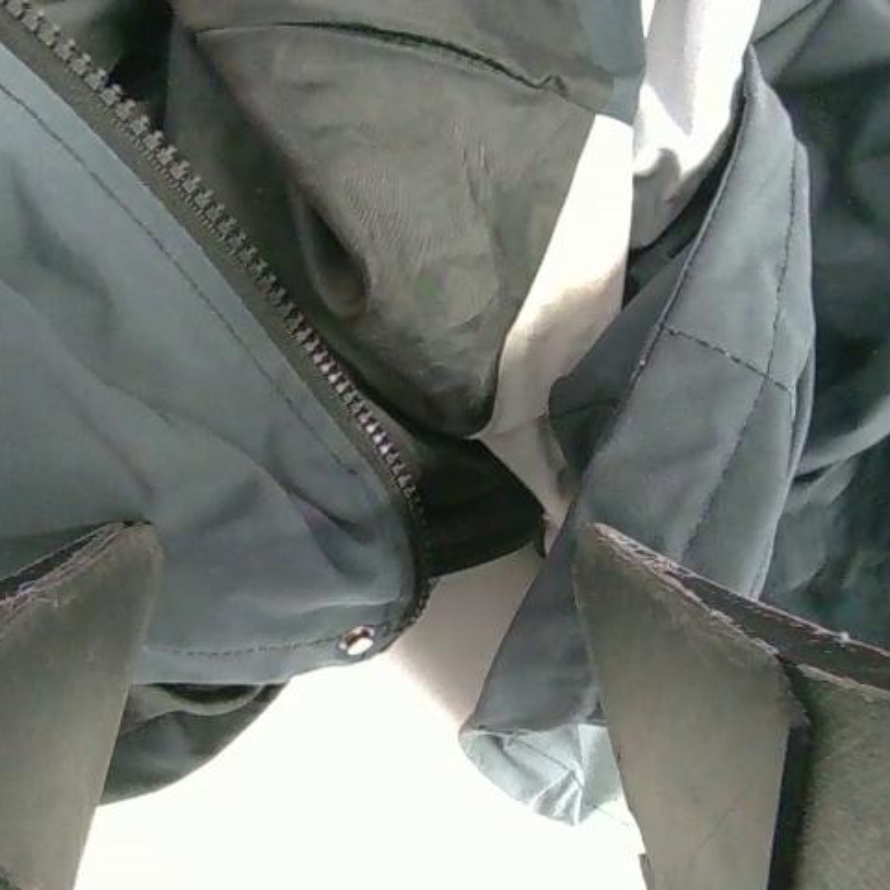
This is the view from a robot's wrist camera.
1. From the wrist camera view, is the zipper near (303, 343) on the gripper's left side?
Yes
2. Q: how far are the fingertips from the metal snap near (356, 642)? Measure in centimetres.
3.9 cm
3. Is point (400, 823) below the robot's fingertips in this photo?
Yes
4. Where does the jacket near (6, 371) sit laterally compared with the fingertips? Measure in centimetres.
6.2 cm left
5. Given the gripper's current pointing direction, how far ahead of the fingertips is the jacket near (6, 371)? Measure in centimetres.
1.0 cm
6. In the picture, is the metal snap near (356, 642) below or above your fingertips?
Below
